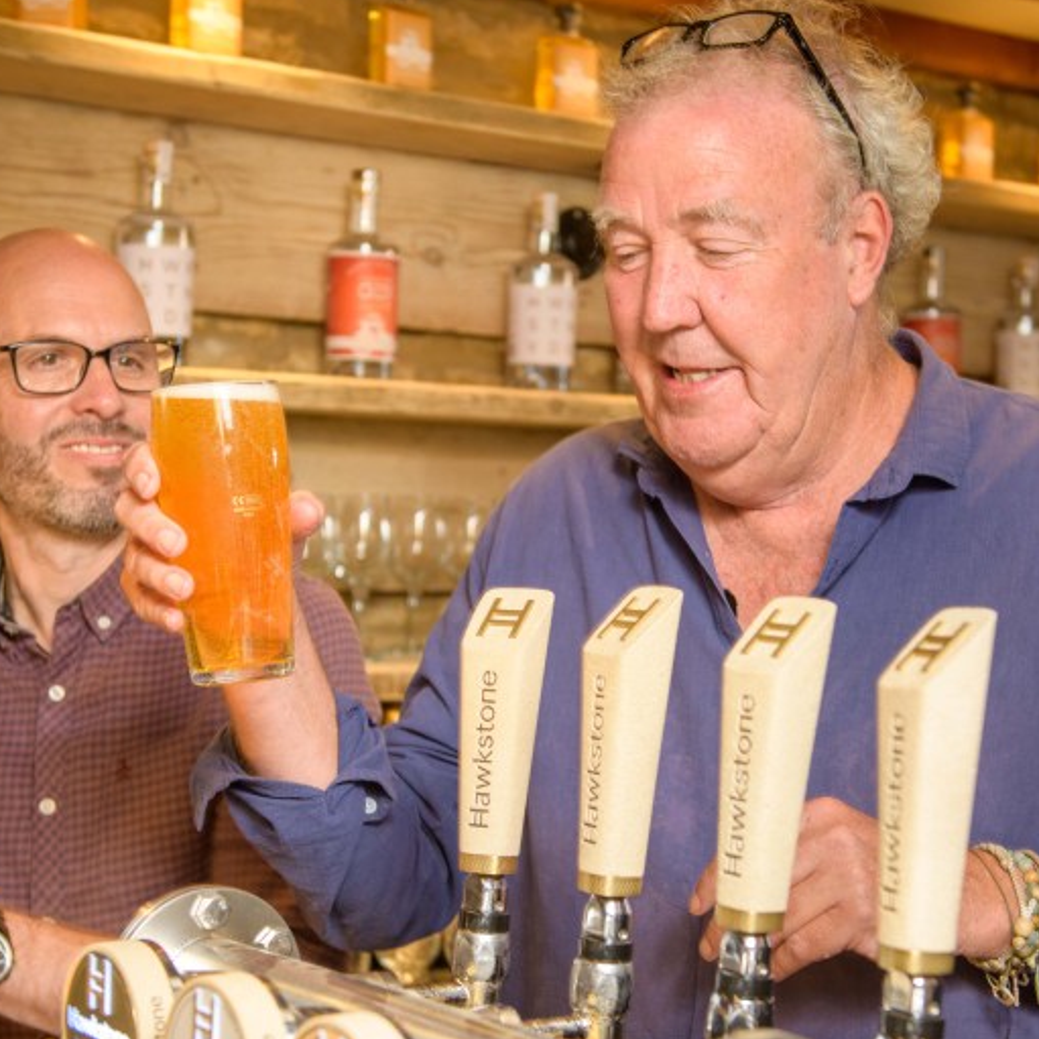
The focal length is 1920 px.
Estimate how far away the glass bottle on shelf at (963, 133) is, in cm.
347.8
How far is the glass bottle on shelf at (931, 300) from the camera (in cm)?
342.6
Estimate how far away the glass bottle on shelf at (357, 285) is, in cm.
278.9
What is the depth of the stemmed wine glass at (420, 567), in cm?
285.5
